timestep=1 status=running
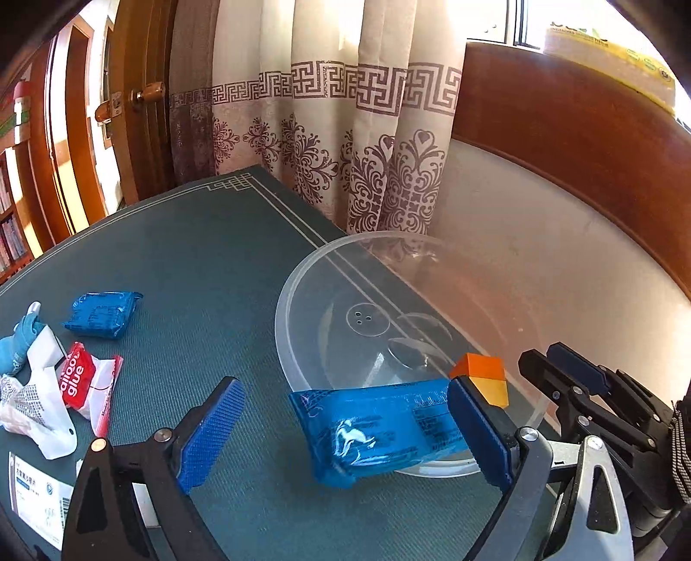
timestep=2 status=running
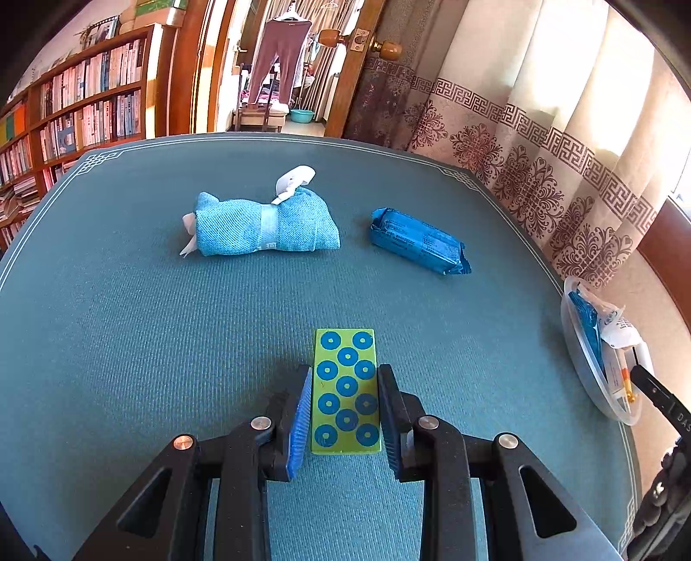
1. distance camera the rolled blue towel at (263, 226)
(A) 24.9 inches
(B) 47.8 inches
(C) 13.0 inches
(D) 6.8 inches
D
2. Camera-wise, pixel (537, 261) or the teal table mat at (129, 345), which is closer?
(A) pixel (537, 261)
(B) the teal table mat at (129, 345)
B
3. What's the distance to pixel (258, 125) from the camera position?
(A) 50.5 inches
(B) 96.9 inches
B
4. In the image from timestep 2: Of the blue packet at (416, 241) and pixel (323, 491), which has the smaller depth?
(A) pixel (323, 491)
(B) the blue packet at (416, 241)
A
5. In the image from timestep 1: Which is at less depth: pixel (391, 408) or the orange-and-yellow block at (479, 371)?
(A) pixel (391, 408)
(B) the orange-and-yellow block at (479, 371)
A
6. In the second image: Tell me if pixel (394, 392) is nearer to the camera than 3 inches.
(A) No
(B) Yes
A
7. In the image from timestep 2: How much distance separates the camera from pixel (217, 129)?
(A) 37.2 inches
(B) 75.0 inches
B
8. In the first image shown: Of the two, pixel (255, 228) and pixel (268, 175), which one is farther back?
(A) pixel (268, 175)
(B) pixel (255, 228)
A
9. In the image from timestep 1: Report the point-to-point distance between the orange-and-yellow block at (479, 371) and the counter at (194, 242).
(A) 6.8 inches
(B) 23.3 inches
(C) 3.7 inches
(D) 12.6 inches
D
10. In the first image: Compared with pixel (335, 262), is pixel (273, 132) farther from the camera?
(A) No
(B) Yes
B
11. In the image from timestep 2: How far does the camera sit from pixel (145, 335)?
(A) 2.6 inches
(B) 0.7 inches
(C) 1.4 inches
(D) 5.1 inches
D
